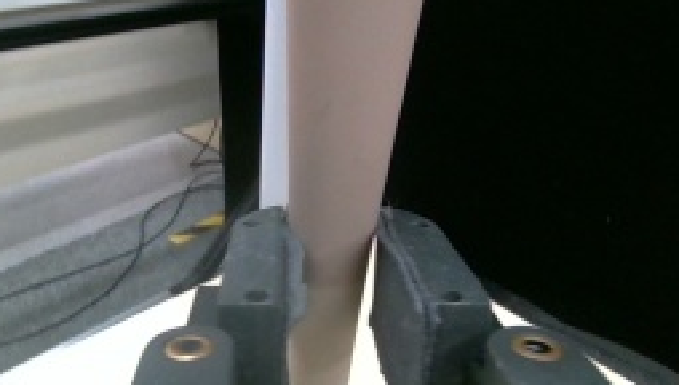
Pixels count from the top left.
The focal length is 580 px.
From where the picture was taken, point (658, 225) is about 36.0in away.
Point (199, 30) and point (530, 167) sit about 47.1in from each other.
When point (199, 30) and point (506, 12) are compared by distance to the camera, the closer is point (506, 12).
From where the picture was taken, point (530, 167) is about 38.9in away.
Point (549, 49) is at a depth of 35.9in.
distance from point (156, 49) to point (549, 49) is roughly 46.2in
In camera coordinates, point (156, 49) has a depth of 66.5in.
Going straight from point (658, 225) to point (327, 180) covers 37.5in.
